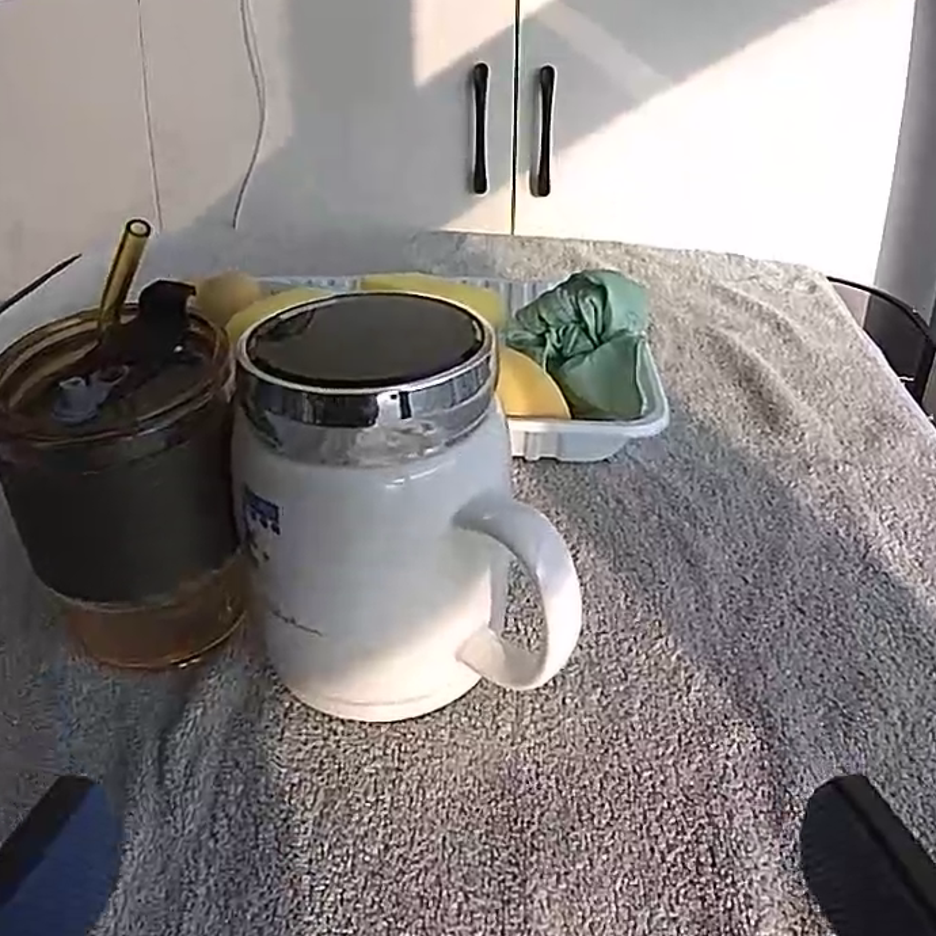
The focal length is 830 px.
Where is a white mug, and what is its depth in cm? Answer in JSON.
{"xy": [384, 525], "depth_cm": 22.5}
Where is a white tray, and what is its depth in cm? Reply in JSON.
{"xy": [535, 440], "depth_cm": 38.4}
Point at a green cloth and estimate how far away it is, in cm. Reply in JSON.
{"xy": [588, 323], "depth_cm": 41.9}
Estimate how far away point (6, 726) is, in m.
0.263
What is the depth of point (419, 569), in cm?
23.5
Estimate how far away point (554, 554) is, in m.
0.223
